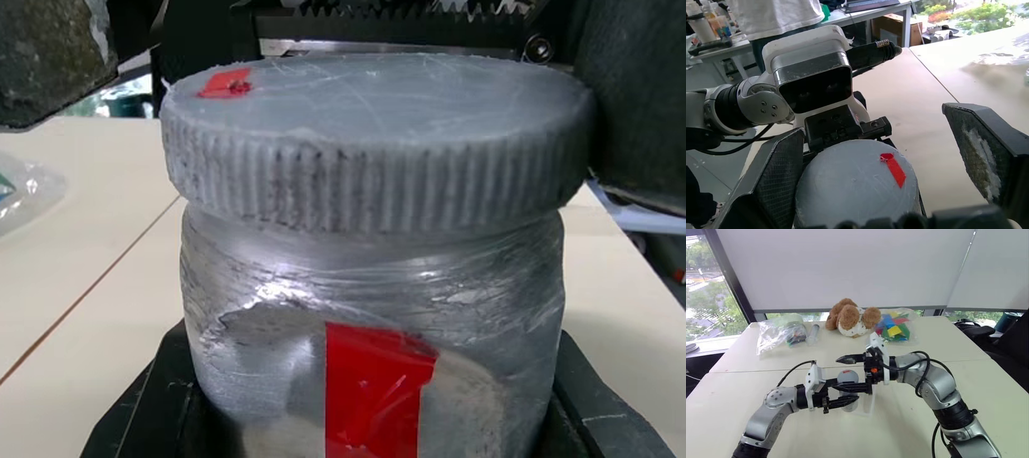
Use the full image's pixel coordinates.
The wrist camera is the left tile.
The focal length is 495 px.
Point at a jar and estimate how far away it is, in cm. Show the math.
Pixel: (368, 391)
Opposite edges: (186, 316), (560, 316)
Apparent span = 560 − 186 = 374 px
Physical span ≈ 4.7 cm
Depth = focal length × physical span ÷ apparent span = 495 × 4.7 ÷ 374 = 6.2 cm
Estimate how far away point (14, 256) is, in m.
0.326
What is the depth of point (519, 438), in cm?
6.3
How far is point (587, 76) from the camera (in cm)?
6.1
